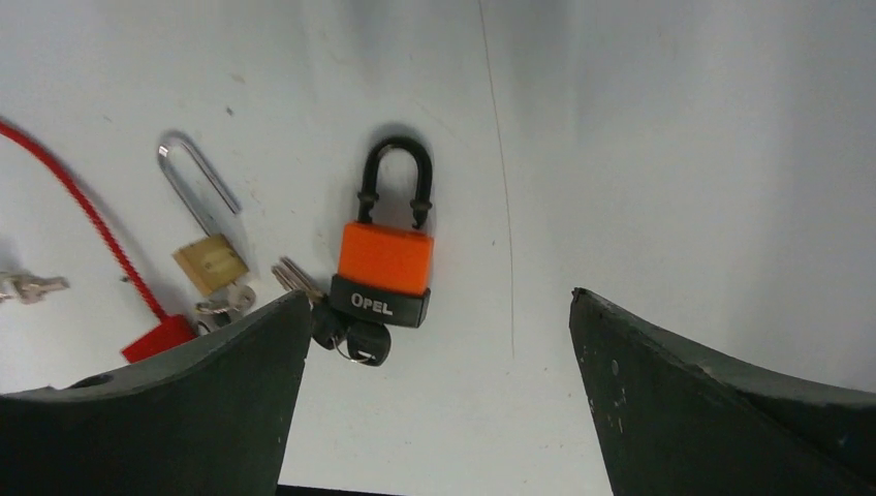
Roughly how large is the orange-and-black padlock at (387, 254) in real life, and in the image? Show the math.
Actual size ≈ 8.5 cm
Opposite edges: (373, 321), (412, 139)
Apparent size = √((412 - 373)² + (321 - 139)²) = 186 px
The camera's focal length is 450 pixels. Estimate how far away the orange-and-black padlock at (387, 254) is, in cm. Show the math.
Depth = focal length × actual size / apparent size = 450 × 8.5 / 186 = 20.6 cm
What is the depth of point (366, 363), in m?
0.223
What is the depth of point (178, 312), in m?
0.260
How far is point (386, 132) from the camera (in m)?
0.204
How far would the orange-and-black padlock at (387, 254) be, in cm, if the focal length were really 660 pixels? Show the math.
Depth = focal length × actual size / apparent size = 660 × 8.5 / 186 = 30.2 cm
